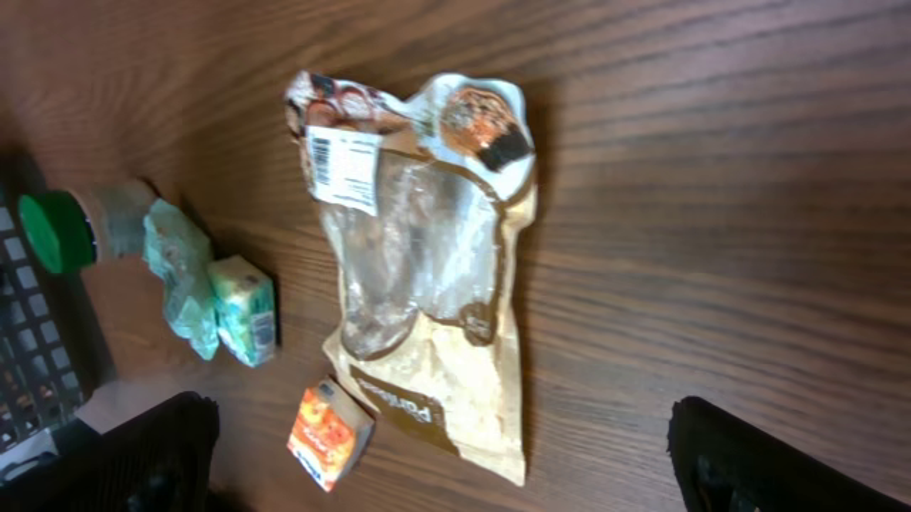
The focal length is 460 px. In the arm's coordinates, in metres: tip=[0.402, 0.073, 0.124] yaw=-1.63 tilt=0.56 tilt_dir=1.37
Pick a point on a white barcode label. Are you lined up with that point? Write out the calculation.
White barcode label: at (338, 161)
Going straight down, the gripper lands at: (614, 246)
Gap right in the image ~ -0.129 m
Gap up in the image ~ 0.029 m
Image right, in the arm's axes = (cos(yaw), sin(yaw)) = (cos(-1.63), sin(-1.63)) = (-0.059, -0.998)
Image up, in the arm's axes = (-sin(yaw), cos(yaw)) = (0.998, -0.059)
Move = gap right * image right + gap up * image up = -0.129 * (-0.059, -0.998) + 0.029 * (0.998, -0.059) = (0.037, 0.127) m
Goal = tip + move = (0.402, 0.073) + (0.037, 0.127) = (0.439, 0.200) m
Distance to move = sqrt(0.037**2 + 0.127**2) = 0.132 m
Lined up (within 0.02 m)? 0.132 >= 0.02, so no
